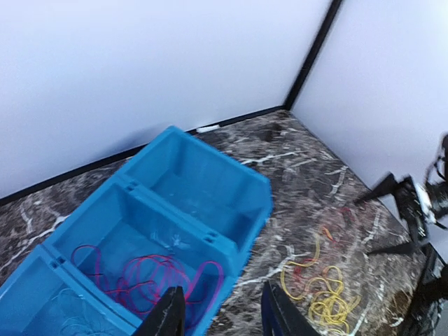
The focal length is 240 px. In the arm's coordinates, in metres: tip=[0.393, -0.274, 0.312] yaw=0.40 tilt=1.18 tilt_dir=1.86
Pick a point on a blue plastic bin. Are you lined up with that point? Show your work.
Blue plastic bin: pixel (43, 301)
Going straight down, the gripper lands at: (173, 333)
Gap right in the picture ≈ -0.210 m
Gap up in the picture ≈ 0.006 m
Picture right, in the arm's axes = (cos(yaw), sin(yaw)) = (cos(0.40), sin(0.40)) = (0.921, 0.389)
Picture up, in the arm's axes = (-sin(yaw), cos(yaw)) = (-0.389, 0.921)
Move = gap right · picture right + gap up · picture up = -0.210 · (0.921, 0.389) + 0.006 · (-0.389, 0.921) = (-0.196, -0.076) m
New position = tip + move = (0.393, -0.274) + (-0.196, -0.076) = (0.197, -0.350) m
Distance to move = √((-0.196)² + (-0.076)²) = 0.210 m
Lined up (within 0.02 m)? 0.210 ≥ 0.02, so no
